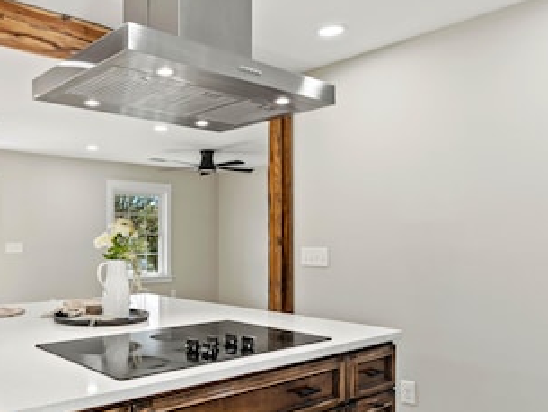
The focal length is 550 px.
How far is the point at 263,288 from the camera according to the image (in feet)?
26.4

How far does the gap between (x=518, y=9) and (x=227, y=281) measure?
248 inches

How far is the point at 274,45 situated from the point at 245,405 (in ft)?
7.76

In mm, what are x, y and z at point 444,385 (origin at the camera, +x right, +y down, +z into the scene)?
(887, 979, 3137)

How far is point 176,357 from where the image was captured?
1640 mm

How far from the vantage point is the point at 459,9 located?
9.97ft

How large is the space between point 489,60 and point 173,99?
1797 mm

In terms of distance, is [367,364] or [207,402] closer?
[207,402]

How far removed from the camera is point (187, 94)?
78.0 inches

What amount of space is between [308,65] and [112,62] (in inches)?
92.5

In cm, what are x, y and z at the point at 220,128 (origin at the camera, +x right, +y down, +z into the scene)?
(-27, -36, 260)

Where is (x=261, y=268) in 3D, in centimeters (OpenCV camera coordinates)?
(-23, 94, 810)

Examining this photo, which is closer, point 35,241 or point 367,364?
point 367,364

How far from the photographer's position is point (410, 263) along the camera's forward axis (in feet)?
10.8

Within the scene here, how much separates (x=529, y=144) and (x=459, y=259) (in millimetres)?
641

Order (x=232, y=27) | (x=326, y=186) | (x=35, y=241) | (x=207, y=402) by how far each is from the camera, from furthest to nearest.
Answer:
(x=35, y=241) → (x=326, y=186) → (x=232, y=27) → (x=207, y=402)

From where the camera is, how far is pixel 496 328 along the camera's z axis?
2978 millimetres

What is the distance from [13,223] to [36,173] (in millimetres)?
719

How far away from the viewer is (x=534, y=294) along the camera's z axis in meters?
2.88

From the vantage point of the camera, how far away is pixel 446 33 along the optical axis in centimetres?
324

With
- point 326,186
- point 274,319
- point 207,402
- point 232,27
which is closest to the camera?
point 207,402

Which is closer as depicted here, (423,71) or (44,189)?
(423,71)

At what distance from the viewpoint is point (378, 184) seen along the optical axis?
11.3 feet
